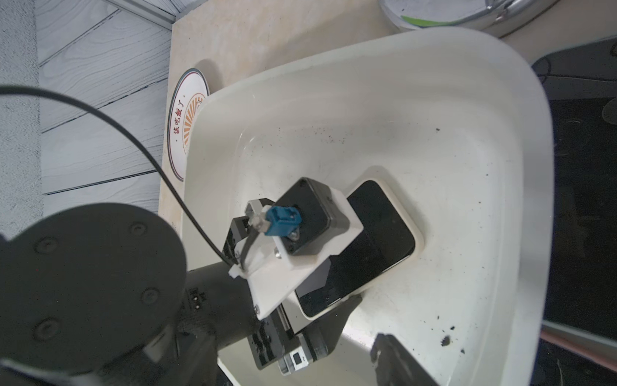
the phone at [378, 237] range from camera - 8.1 in
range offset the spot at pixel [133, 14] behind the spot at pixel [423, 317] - 13.5 in
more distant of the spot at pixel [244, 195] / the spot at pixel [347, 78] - the spot at pixel [244, 195]
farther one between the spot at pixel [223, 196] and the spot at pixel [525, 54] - the spot at pixel [223, 196]
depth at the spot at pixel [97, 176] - 22.7 in
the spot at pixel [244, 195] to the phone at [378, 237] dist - 8.6 in
